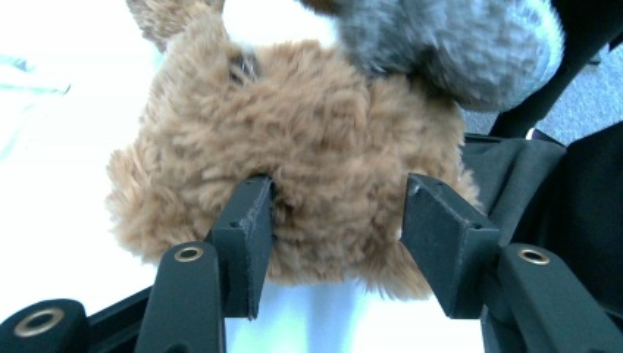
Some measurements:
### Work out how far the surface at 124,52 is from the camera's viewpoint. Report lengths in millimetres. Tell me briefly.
Depth: 244 millimeters.

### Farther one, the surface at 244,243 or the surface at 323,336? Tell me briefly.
Farther: the surface at 323,336

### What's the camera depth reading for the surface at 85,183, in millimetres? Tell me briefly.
202 millimeters, roughly.

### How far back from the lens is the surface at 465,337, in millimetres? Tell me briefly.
About 167 millimeters.

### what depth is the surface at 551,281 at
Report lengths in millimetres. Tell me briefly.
Close to 57 millimeters.

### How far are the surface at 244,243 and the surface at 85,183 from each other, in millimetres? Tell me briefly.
About 187 millimeters.

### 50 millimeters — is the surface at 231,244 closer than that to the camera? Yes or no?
no

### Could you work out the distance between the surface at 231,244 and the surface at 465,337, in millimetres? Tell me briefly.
Estimated: 157 millimeters.

